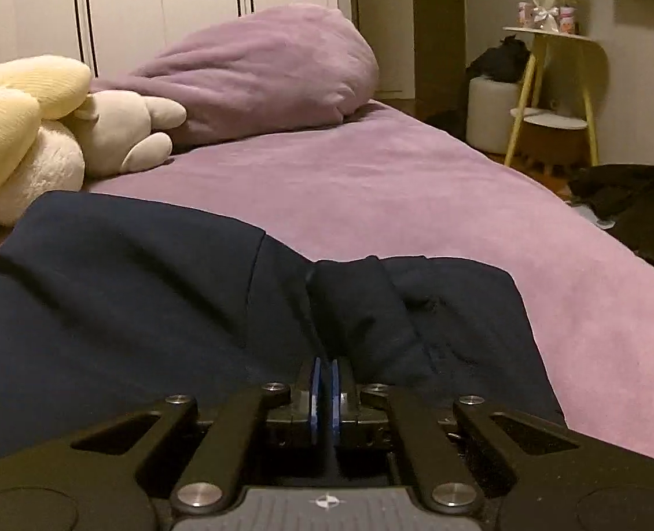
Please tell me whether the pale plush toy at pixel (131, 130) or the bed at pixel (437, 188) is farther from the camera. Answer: pale plush toy
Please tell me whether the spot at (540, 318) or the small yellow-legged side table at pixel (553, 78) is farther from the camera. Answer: small yellow-legged side table at pixel (553, 78)
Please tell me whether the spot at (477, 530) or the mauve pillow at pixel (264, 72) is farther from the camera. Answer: mauve pillow at pixel (264, 72)
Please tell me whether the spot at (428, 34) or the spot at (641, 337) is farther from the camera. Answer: spot at (428, 34)
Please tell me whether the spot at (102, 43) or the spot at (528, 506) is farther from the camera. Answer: spot at (102, 43)
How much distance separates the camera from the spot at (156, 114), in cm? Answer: 63.6
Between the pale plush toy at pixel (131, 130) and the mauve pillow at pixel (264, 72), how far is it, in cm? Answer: 24.3
